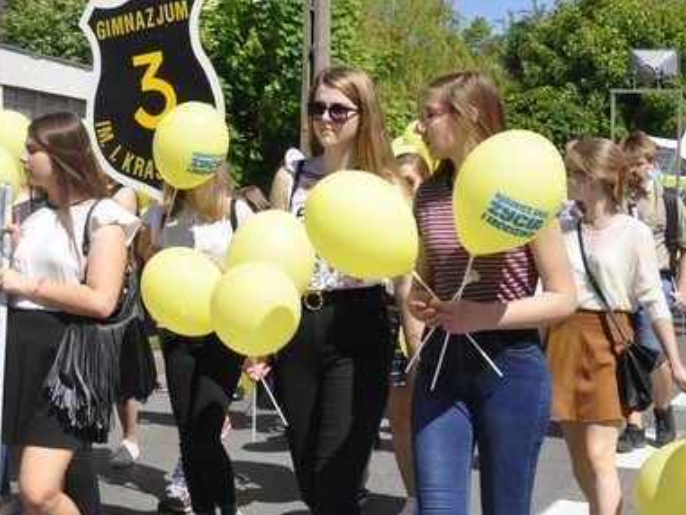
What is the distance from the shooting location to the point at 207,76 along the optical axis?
668 centimetres

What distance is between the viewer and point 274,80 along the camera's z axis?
41.1 feet

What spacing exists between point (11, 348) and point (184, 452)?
1.02 meters

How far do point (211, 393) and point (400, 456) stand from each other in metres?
1.19

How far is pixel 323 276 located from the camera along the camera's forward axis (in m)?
4.02

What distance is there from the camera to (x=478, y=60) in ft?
179

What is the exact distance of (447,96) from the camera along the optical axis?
142 inches

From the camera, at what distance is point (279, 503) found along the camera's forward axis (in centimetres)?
599

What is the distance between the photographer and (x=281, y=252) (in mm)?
3794

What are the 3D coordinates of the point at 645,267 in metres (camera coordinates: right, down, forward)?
(1.32, 0.04, 5.45)

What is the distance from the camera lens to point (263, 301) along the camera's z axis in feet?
11.7

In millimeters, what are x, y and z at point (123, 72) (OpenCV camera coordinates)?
(-1301, -1095, 6977)

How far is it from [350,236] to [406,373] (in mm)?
2529

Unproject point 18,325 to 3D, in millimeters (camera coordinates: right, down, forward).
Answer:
(-1133, 239, 4118)

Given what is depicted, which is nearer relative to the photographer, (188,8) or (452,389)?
(452,389)

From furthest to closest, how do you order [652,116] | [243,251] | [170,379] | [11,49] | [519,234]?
[652,116] → [11,49] → [170,379] → [243,251] → [519,234]

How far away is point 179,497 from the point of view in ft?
18.9

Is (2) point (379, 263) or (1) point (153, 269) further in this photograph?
(1) point (153, 269)

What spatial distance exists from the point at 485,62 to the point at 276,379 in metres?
53.9

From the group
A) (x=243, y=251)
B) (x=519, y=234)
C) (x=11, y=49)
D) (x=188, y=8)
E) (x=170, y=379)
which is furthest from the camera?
(x=11, y=49)

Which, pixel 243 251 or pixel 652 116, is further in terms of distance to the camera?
pixel 652 116

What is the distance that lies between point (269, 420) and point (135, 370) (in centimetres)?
399

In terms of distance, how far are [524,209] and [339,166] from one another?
41.4 inches
